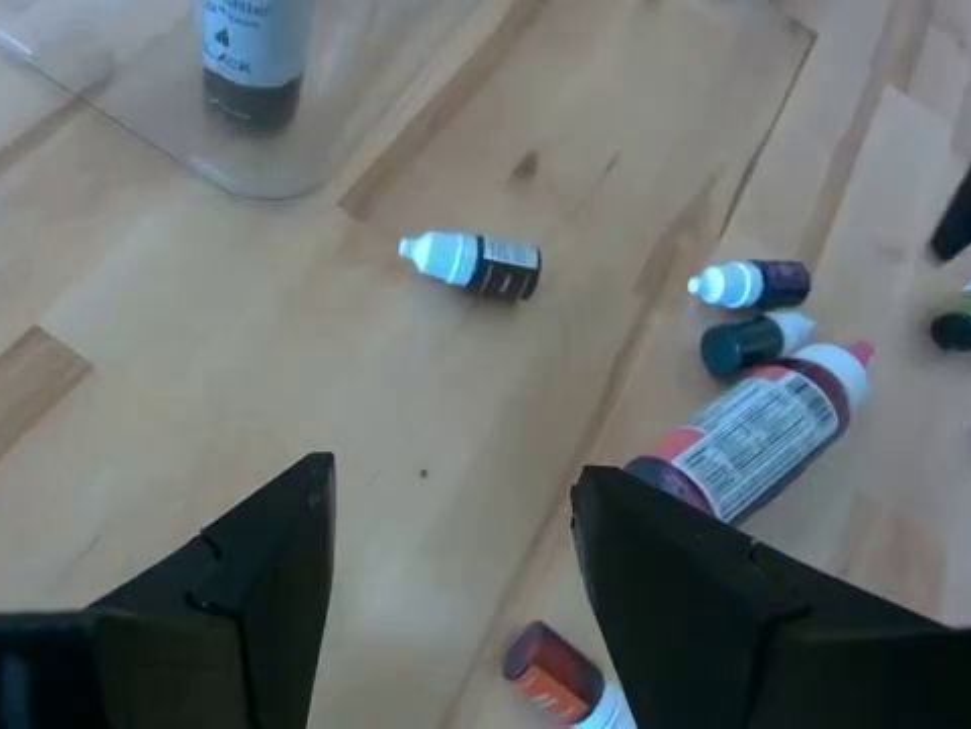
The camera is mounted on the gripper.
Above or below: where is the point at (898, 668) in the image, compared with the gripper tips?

below

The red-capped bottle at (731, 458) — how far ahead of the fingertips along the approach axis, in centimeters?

8.2cm

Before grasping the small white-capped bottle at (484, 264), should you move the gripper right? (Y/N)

Y

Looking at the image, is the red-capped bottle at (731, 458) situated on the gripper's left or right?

right

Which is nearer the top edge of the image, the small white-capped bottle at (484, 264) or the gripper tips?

the small white-capped bottle at (484, 264)

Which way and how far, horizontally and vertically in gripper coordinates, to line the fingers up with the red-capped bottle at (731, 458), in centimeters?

right: 9.0cm / down: 3.8cm

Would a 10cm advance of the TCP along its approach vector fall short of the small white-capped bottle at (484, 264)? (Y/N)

Y

